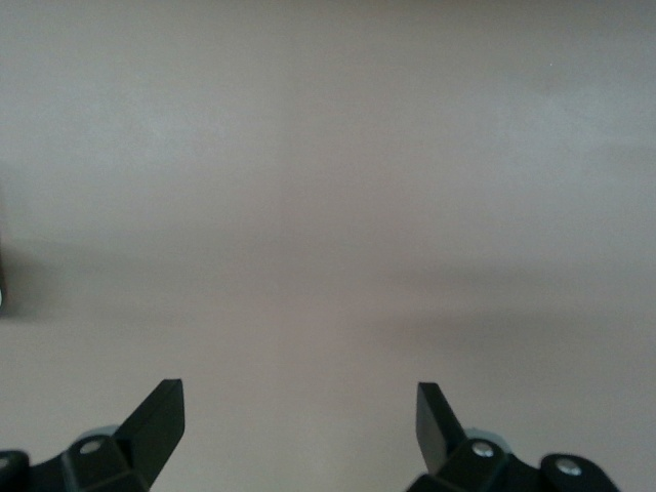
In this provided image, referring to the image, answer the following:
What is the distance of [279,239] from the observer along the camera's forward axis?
1.833 ft

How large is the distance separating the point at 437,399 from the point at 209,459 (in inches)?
23.71

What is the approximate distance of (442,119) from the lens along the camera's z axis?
21.11 inches

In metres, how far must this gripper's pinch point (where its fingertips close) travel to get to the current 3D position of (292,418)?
0.488

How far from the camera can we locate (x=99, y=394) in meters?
0.591

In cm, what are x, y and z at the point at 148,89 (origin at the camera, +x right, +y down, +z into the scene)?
(-24.2, -20.9, 52.2)

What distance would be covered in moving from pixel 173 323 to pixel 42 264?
200 millimetres

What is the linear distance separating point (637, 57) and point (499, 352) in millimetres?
446

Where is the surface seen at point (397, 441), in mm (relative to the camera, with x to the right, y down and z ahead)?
(104, 302, 615)

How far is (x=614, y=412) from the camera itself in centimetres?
61.5

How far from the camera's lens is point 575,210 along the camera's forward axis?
0.561 meters

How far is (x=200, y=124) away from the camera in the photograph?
1.741 feet

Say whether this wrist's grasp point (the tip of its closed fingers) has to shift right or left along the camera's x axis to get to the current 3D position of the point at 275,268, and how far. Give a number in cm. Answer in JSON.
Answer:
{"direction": "left", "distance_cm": 6.8}

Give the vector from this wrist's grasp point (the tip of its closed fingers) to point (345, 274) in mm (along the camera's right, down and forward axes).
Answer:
(33, -22, 405)

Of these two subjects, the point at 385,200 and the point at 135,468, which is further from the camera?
the point at 385,200

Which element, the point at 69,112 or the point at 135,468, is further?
the point at 69,112

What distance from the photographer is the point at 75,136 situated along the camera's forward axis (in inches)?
20.85

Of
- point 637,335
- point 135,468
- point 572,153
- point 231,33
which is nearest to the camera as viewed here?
point 135,468

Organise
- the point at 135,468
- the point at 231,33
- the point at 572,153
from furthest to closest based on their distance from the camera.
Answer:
the point at 572,153, the point at 231,33, the point at 135,468

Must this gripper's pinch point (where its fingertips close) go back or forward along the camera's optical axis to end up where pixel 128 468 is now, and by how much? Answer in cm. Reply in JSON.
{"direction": "back", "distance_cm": 5.1}

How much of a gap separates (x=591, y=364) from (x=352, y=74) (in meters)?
0.557

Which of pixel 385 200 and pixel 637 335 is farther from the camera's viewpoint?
pixel 637 335

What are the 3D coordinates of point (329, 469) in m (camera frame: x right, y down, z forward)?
(-0.002, 0.351, 0.621)

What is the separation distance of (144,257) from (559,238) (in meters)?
0.594

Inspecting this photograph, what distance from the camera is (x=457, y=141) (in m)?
0.542

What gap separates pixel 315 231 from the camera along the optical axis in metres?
0.558

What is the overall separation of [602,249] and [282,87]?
1.669 feet
